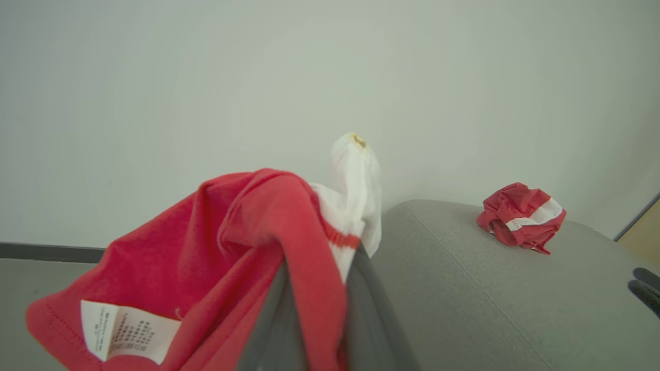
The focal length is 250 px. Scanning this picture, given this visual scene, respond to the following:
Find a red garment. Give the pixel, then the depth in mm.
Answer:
[521, 216], 508 mm

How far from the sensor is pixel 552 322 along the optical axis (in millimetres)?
378

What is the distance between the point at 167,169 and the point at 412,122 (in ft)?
1.817

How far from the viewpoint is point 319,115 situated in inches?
21.45

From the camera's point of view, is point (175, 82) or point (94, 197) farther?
point (94, 197)

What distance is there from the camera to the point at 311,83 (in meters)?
0.504

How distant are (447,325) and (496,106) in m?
0.535

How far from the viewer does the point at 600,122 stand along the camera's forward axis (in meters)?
0.782

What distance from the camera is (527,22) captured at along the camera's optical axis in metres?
0.540

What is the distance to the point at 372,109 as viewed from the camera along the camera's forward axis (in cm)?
56.9

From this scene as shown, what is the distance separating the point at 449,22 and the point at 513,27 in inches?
6.50

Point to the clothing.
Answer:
(206, 242)

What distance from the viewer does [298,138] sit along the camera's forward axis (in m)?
0.561

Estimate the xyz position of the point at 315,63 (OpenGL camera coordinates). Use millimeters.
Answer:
(-29, 221, -486)

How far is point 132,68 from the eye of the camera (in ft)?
1.369

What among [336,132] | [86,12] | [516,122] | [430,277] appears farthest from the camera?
[516,122]

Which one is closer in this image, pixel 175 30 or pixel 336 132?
pixel 175 30

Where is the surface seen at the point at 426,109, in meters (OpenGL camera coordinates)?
(0.227, 0.164, -0.601)

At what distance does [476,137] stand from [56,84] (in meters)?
0.901
